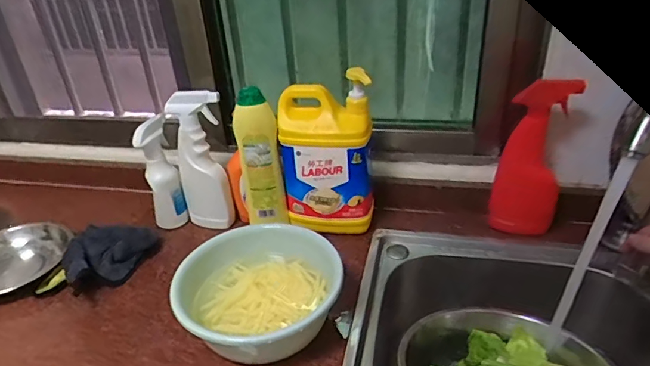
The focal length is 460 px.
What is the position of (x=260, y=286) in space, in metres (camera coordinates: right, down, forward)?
(-0.092, 0.147, 0.648)

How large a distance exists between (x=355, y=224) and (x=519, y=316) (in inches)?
11.79

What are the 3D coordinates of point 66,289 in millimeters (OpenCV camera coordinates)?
(-403, 167, 712)

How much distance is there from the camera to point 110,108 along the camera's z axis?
3.797 ft

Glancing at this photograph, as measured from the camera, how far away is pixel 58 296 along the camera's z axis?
708 millimetres

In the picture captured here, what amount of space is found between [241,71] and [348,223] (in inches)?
17.50

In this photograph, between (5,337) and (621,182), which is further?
(5,337)

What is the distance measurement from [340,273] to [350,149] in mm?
199

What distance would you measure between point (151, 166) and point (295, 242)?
31.1 cm

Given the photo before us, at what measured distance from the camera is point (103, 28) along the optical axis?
112.8 centimetres

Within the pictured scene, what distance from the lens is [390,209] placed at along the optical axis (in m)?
0.862

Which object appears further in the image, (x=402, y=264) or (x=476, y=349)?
(x=402, y=264)

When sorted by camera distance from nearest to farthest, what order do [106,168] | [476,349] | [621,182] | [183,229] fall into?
[621,182]
[476,349]
[183,229]
[106,168]

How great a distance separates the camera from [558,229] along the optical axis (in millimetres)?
774

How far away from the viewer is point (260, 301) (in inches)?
24.55

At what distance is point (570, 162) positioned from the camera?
2.405 ft

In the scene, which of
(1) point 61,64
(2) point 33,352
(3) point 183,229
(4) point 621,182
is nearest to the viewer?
(4) point 621,182

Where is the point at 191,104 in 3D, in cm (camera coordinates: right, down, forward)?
(-22.0, -12.9, 75.3)

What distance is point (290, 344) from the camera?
1.885ft

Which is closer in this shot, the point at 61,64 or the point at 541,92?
the point at 541,92

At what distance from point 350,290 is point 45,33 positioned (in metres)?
0.972

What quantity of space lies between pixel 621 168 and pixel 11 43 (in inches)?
49.87

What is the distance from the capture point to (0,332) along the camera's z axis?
25.54 inches
